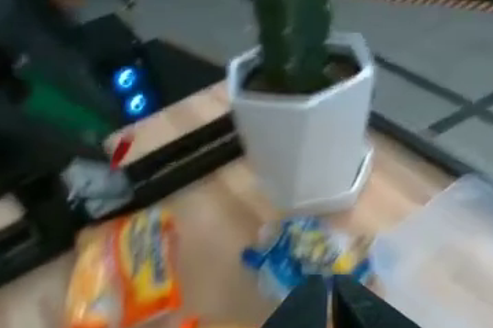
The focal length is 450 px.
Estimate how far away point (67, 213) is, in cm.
47.2
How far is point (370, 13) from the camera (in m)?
2.864
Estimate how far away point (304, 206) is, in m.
0.455
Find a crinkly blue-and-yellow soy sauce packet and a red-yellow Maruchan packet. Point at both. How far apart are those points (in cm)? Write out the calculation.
Crinkly blue-and-yellow soy sauce packet: at (304, 250), depth ≈ 36.5 cm
Red-yellow Maruchan packet: at (124, 291), depth ≈ 40.4 cm
Difference across the image ≈ 16.6 cm
Depth difference = 40.4 - 36.5 = 3.9 cm
Total distance = √(difference across the image² + depth difference²) = √(16.6² + 3.9²) = 17.1 cm
